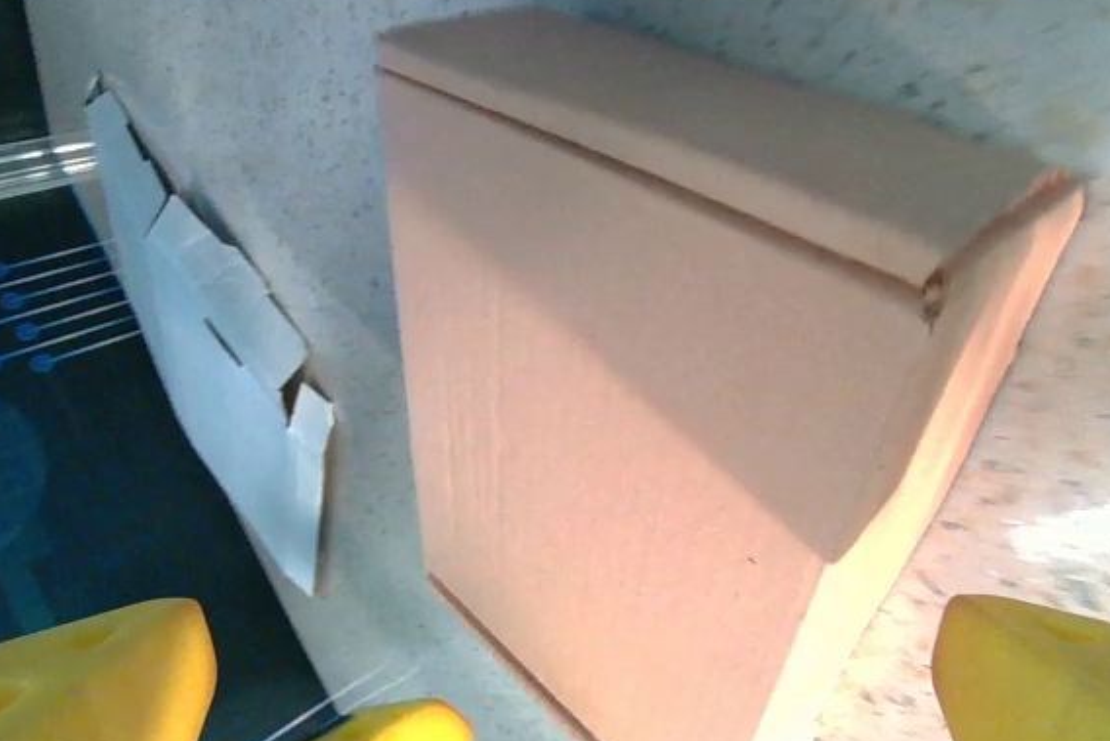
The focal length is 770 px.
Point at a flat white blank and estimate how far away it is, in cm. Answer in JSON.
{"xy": [206, 307], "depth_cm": 40.7}
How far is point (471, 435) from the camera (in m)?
0.162
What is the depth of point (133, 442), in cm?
76.4
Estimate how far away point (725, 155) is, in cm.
9.4
